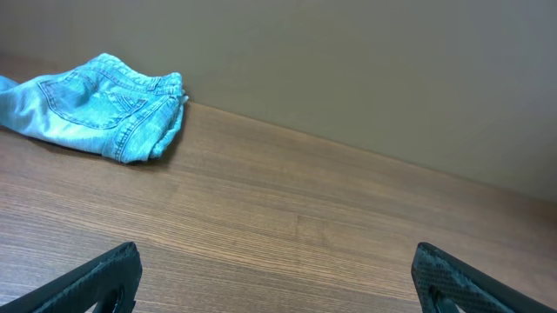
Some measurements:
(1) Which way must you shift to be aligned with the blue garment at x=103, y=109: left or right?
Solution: Left
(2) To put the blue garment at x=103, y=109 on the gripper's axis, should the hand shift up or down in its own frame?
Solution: Down
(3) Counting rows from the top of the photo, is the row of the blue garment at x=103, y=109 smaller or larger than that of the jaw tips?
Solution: Smaller
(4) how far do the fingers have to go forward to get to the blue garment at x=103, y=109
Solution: 34.1 centimeters
